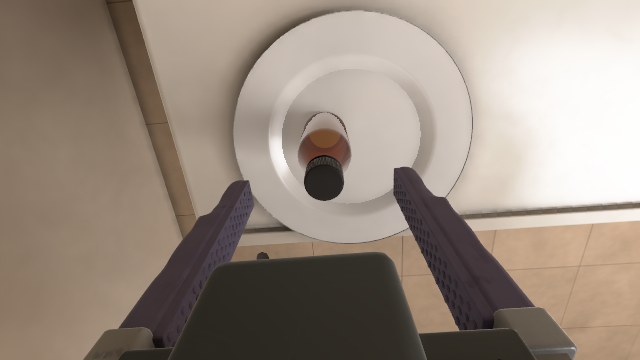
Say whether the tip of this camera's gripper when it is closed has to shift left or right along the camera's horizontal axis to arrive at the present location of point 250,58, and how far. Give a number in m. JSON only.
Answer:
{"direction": "left", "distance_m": 0.074}

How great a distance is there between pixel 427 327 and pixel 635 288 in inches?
43.03

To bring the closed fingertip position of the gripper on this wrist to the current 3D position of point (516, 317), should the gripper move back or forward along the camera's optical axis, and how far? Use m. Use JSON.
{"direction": "back", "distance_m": 0.099}

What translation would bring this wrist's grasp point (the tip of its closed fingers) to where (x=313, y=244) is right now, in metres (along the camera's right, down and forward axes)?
(-0.034, 0.321, 1.313)

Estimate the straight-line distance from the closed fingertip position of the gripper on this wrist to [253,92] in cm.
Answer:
18.0

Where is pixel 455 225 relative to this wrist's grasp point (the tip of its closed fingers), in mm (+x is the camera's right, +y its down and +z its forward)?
(48, 13, -61)

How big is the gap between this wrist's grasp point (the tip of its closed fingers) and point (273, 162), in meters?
0.180

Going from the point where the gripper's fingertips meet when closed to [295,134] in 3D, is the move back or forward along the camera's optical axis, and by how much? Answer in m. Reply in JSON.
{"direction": "forward", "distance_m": 0.165}

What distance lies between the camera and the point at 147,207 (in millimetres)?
1226

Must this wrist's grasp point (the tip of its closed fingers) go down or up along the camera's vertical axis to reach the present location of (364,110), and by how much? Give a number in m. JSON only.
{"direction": "up", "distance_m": 0.080}

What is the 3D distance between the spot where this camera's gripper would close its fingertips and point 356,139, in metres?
0.178

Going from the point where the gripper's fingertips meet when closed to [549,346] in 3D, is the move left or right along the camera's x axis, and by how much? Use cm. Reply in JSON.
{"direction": "right", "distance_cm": 4.8}

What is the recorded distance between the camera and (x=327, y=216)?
364 mm

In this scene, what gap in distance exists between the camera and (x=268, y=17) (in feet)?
0.959

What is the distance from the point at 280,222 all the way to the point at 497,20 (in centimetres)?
31.5

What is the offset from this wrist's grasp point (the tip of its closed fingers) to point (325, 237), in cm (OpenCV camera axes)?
(0.6, 6.9, 20.4)

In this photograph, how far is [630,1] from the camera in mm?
281

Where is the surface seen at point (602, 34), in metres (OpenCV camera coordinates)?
(0.281, -0.145, 0.293)

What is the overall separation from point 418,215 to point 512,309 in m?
0.053

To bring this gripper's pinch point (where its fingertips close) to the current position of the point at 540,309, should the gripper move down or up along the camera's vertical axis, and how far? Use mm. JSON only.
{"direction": "down", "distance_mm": 27}
